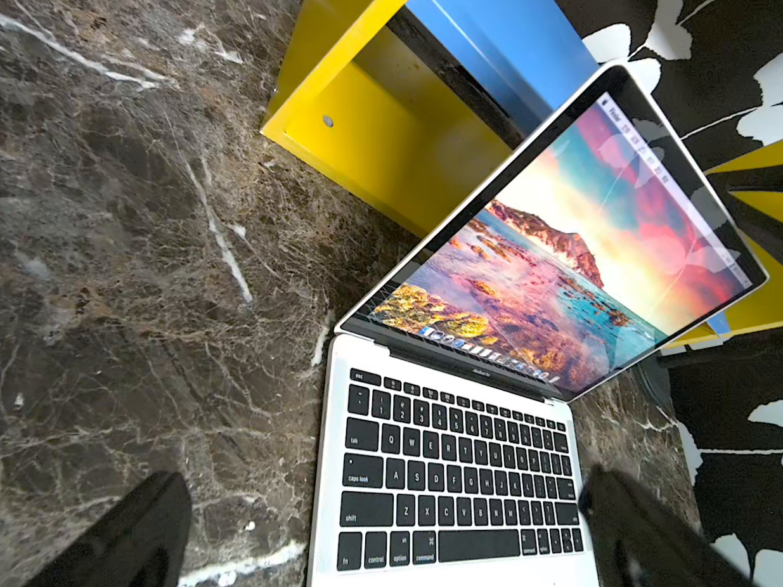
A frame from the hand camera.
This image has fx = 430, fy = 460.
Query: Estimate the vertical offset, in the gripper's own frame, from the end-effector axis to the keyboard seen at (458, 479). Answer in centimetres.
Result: down 18.9 cm
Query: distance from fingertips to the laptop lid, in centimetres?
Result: 21.7 cm
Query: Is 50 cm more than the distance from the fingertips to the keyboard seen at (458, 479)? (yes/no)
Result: yes
